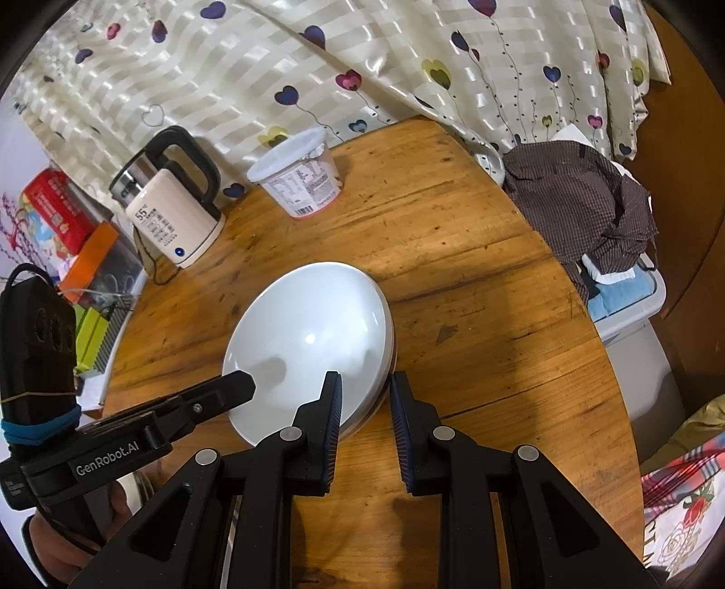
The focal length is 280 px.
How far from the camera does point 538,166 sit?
43.9cm

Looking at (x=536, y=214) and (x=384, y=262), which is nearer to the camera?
(x=384, y=262)

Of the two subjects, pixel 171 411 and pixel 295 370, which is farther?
pixel 295 370

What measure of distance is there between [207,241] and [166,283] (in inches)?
5.50

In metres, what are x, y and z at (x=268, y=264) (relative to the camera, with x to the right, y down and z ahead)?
(-0.116, -0.054, 0.331)

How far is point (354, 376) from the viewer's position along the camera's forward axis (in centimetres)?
15.0

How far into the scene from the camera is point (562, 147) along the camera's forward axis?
0.383 meters

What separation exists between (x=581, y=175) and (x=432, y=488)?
595 millimetres

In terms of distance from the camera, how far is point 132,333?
45.2cm

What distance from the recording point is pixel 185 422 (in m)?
0.105

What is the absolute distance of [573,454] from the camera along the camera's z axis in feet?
0.360

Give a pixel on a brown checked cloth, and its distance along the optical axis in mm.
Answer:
(581, 199), 369 mm

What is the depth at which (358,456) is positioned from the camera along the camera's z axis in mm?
166

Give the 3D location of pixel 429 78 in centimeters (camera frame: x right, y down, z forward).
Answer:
(13.5, -45.7, 40.4)

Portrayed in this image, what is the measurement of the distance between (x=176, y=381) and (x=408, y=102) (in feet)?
1.785

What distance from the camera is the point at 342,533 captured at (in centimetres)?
13.8

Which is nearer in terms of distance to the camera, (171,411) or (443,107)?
(171,411)

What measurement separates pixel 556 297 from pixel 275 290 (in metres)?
0.197
